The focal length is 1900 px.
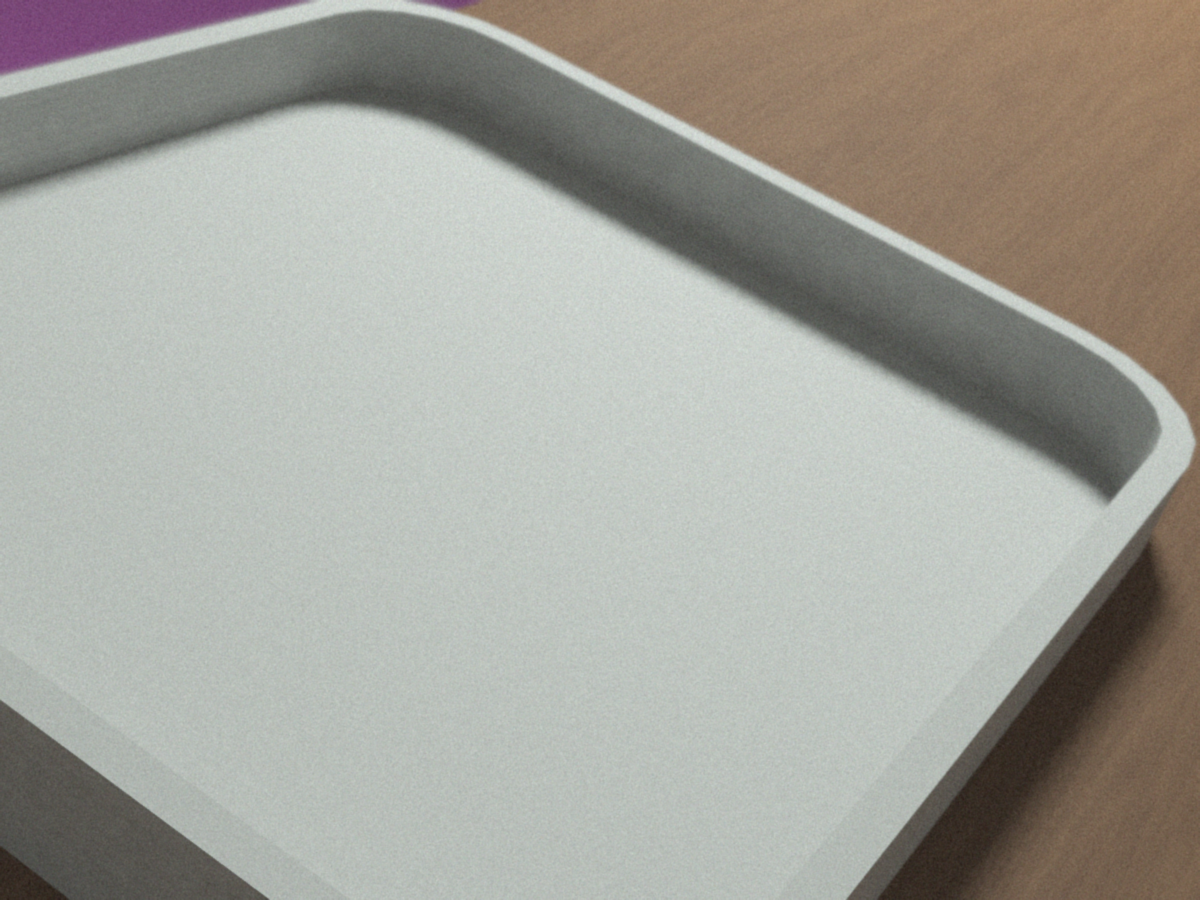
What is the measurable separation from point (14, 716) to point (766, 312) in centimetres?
23.7

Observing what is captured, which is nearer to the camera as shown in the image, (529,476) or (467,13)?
(529,476)

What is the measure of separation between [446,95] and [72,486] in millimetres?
203

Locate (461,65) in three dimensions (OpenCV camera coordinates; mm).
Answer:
(-35, -98, 483)

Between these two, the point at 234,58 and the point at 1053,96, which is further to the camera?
the point at 1053,96

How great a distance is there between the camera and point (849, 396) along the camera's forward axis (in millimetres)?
417

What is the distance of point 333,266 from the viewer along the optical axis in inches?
15.78

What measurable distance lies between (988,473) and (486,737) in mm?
156

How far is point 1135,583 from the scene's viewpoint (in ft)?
1.28

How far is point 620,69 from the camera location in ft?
1.80

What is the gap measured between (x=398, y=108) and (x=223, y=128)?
2.08 inches

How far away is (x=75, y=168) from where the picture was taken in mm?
405

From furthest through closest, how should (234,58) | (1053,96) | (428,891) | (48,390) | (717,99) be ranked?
(1053,96) > (717,99) > (234,58) > (48,390) > (428,891)

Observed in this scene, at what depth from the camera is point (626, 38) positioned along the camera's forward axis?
1.874 feet

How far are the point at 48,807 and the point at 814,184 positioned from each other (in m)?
0.33

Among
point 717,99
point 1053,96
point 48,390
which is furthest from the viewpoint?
point 1053,96

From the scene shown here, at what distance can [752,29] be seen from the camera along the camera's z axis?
61.0cm

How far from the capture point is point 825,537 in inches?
14.45

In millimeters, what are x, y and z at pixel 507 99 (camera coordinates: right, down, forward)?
(-23, -89, 481)

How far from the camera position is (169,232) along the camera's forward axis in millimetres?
393

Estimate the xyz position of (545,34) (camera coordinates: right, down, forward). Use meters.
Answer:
(-0.016, -0.121, 0.555)

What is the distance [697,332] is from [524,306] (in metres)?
0.04

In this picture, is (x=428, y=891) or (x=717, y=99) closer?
(x=428, y=891)
